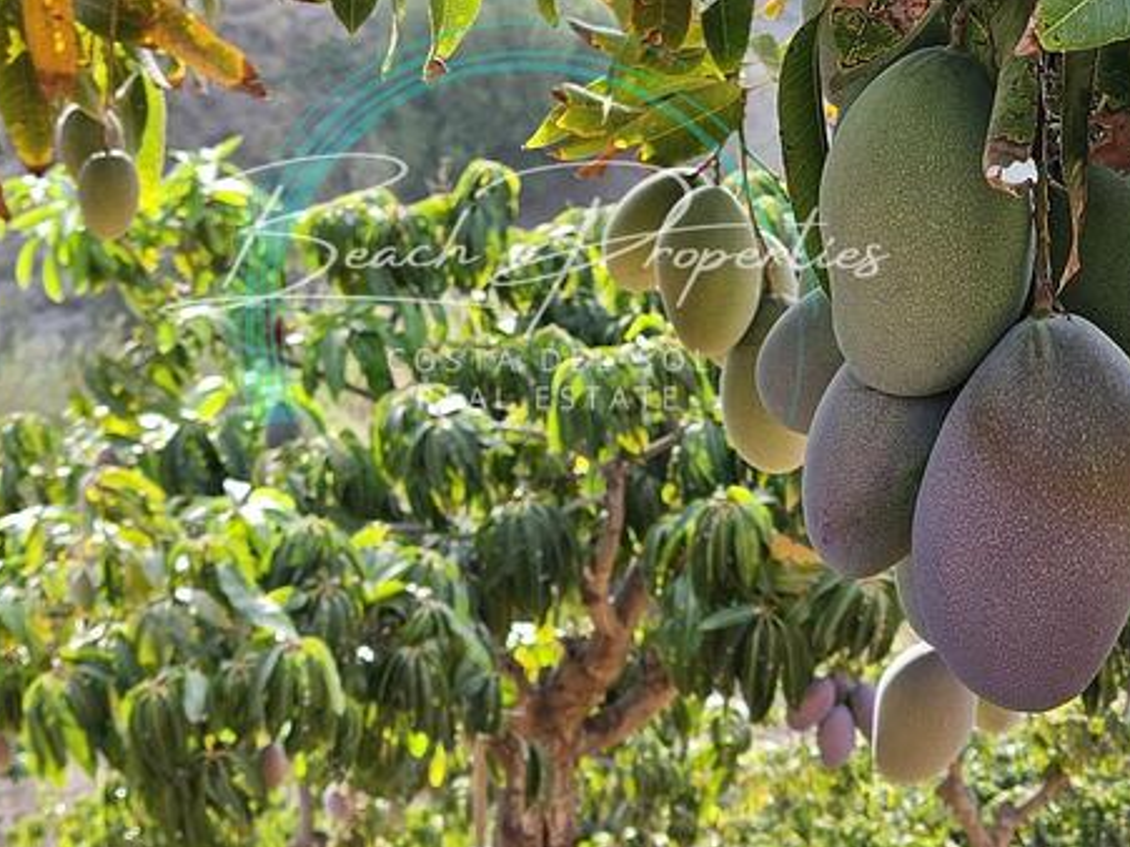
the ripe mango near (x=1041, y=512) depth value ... 1.060 meters
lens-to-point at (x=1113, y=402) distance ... 1.074 meters
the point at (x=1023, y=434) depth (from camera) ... 1.063 meters
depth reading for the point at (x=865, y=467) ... 1.106 meters
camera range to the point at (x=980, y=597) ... 1.065 meters
